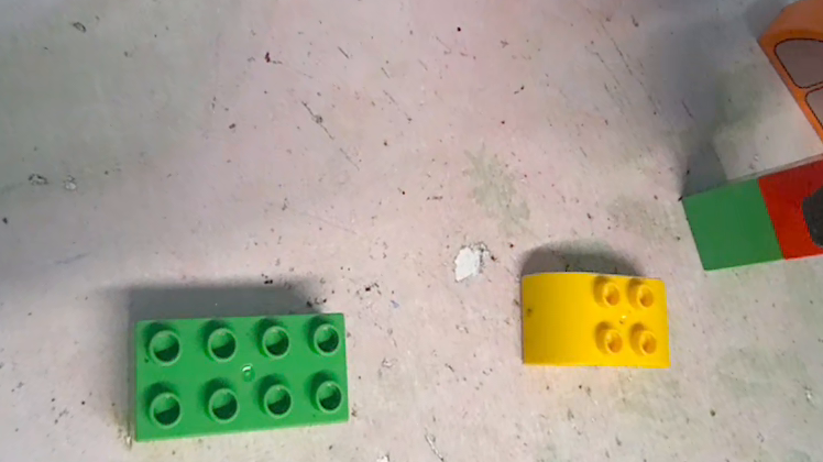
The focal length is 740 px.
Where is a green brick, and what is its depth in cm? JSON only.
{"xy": [226, 375], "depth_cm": 21.5}
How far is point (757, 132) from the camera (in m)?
0.351
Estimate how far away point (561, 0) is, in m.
0.315
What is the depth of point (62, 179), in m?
0.224
